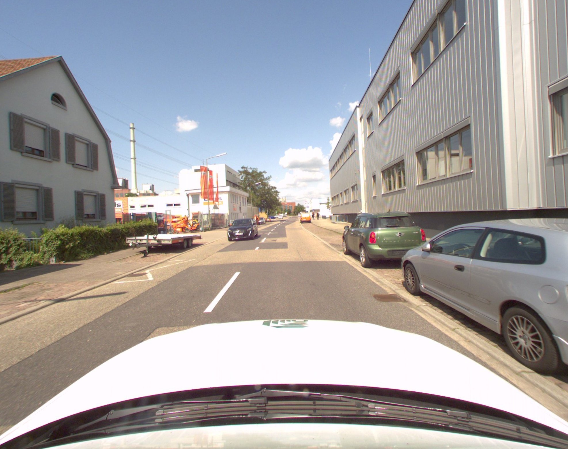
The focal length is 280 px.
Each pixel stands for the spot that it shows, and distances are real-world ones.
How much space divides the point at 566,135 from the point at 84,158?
856 inches

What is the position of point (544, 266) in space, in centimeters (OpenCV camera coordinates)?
(245, 38, 267)

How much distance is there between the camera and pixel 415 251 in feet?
16.8

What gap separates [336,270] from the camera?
768 centimetres

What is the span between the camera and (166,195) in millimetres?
43287

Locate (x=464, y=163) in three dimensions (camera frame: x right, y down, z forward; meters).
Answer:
(7.06, -2.37, 10.92)

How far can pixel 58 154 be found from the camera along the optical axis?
47.6ft

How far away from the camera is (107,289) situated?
21.9 ft

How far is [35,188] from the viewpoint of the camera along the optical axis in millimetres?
13233

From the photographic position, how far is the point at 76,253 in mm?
11742

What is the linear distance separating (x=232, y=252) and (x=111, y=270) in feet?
15.1

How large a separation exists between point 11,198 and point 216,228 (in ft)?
82.6

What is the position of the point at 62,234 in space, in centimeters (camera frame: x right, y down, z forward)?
(-880, 39, 1107)

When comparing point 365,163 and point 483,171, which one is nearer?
point 483,171

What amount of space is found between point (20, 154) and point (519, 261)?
57.9 feet

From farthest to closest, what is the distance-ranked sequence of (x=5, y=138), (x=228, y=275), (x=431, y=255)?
(x=5, y=138) > (x=228, y=275) > (x=431, y=255)

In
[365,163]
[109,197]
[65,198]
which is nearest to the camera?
[65,198]

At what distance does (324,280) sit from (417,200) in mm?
9597

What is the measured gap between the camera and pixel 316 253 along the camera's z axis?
11.2 meters

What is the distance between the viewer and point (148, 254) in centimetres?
1290

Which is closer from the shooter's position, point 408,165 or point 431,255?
point 431,255

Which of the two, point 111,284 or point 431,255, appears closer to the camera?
point 431,255

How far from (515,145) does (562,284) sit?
712cm
